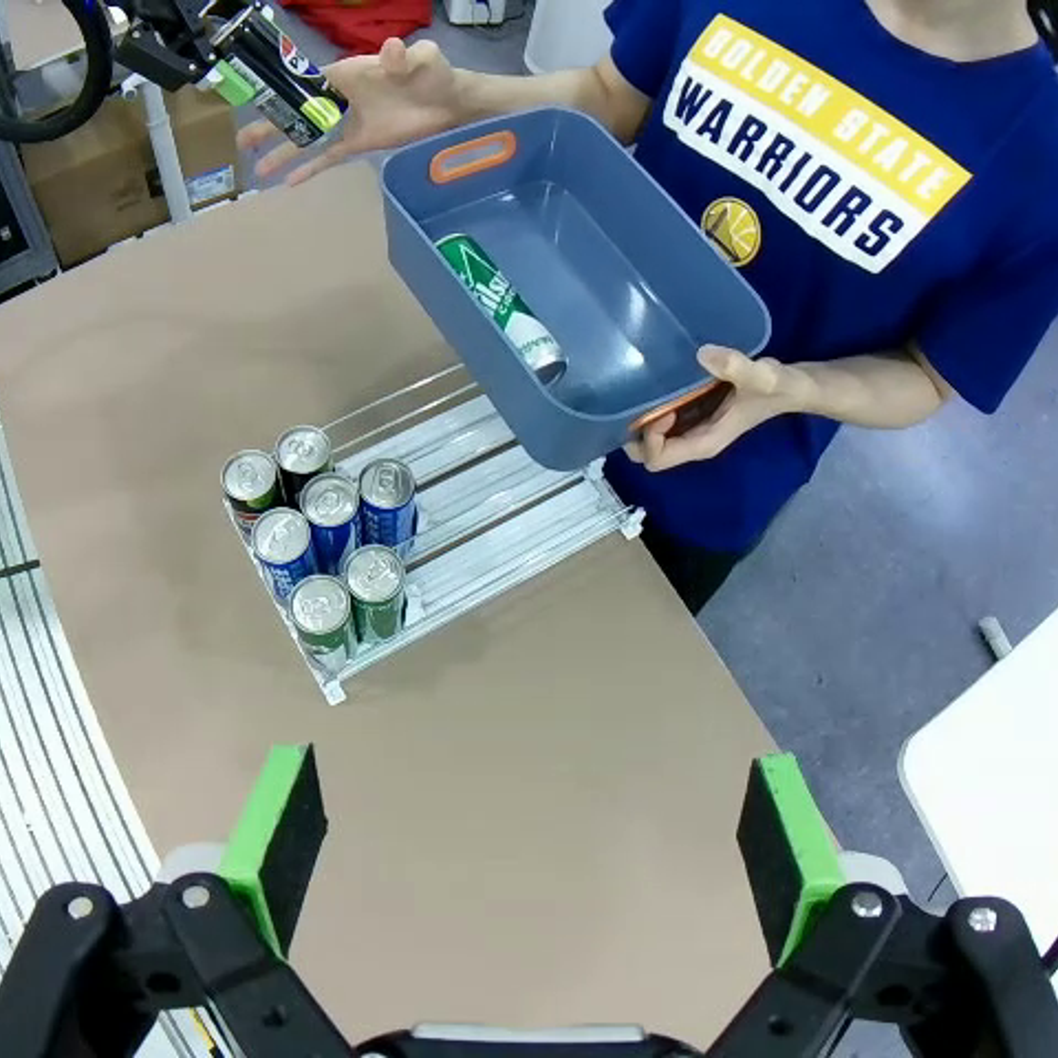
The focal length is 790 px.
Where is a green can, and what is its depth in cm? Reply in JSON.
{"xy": [375, 574], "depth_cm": 65.7}
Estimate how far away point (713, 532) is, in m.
0.93
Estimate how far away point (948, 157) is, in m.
0.49
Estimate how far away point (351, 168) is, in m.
1.04
